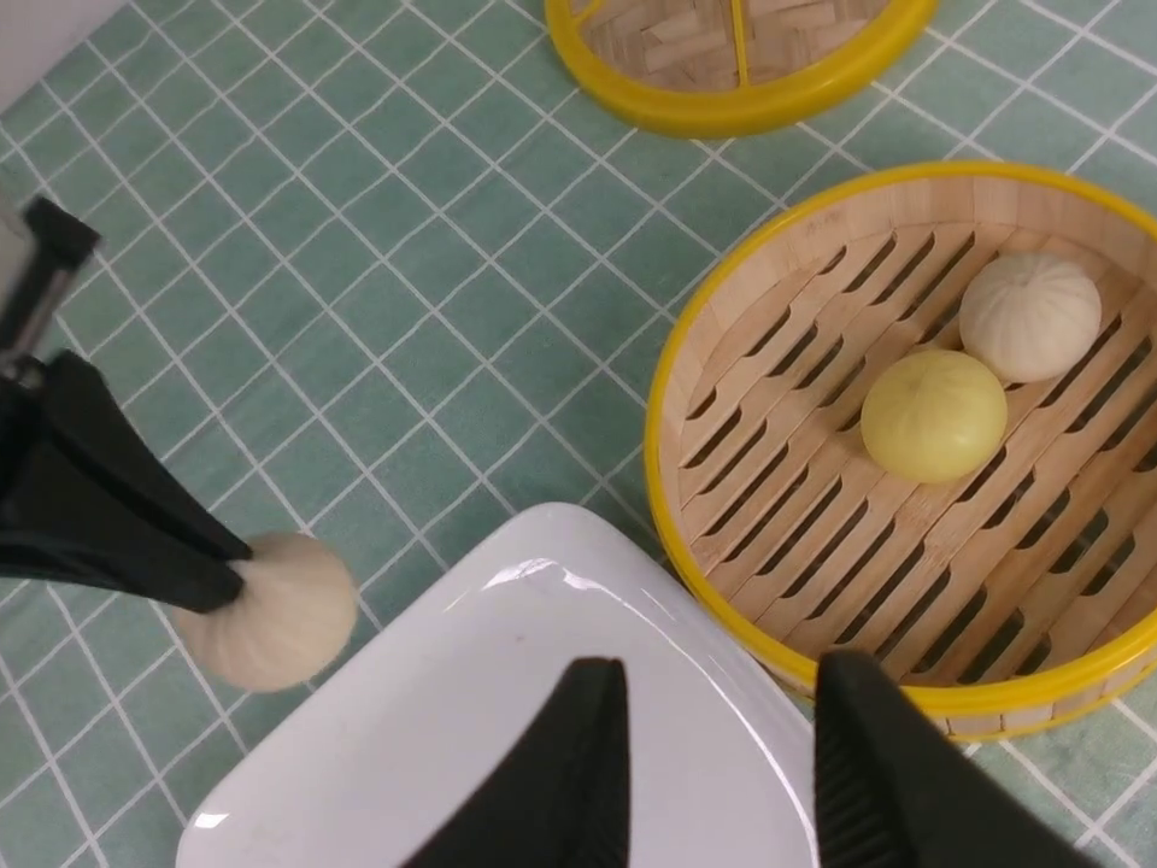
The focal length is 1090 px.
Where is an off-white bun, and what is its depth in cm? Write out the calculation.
Pixel: (1032, 297)
Edges: (1030, 253), (1030, 381)
Apparent span = 381 - 253 = 128 px
Actual span ≈ 4.9 cm
Distance from the camera = focal length · actual span / apparent span = 1090 · 4.9 / 128 = 41.7 cm
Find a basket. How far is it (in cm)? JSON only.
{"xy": [1021, 580], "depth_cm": 41.0}
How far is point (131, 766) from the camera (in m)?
0.51
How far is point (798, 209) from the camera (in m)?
0.46
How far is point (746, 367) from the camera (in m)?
0.48
